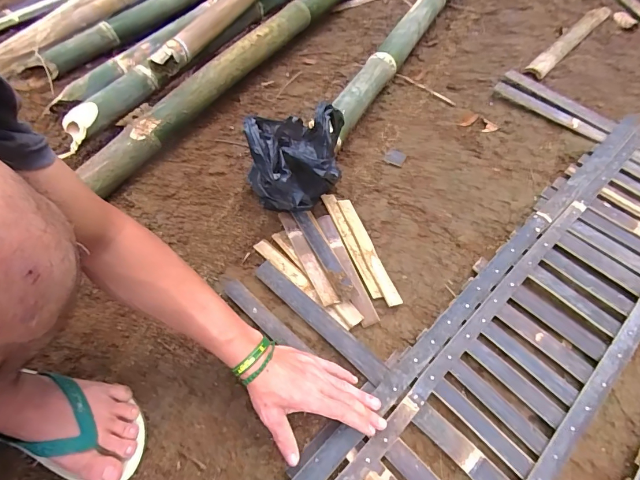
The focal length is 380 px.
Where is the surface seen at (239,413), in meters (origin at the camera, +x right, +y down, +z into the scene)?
(-0.109, 0.232, 0.504)

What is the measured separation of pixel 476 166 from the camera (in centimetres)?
74.1

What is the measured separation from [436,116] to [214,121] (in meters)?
0.49

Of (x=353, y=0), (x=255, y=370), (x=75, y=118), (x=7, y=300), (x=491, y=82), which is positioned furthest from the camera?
(x=353, y=0)

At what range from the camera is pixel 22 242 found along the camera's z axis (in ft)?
0.60

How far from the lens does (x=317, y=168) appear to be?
21.45 inches

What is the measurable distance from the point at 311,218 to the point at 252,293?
0.17 meters

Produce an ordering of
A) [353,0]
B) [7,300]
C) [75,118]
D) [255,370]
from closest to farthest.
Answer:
1. [7,300]
2. [255,370]
3. [75,118]
4. [353,0]

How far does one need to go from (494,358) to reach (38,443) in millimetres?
587

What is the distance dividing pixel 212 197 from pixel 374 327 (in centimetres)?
37.7

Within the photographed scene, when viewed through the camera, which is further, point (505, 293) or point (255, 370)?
point (505, 293)

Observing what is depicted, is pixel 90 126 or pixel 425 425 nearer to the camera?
pixel 425 425

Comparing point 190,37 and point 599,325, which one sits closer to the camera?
point 599,325

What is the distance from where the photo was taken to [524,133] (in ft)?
2.60

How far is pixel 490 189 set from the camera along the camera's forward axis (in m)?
0.71

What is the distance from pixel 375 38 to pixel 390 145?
0.39m

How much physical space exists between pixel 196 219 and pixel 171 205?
0.06m

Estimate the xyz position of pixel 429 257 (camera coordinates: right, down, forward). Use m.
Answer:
(0.181, 0.029, 0.630)

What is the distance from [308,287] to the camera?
0.59 metres

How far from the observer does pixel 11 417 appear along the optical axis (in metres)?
0.42

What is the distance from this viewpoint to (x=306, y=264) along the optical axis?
1.982 feet

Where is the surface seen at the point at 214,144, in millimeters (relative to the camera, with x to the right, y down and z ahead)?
(-222, -199, 772)

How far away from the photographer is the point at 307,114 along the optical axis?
830mm
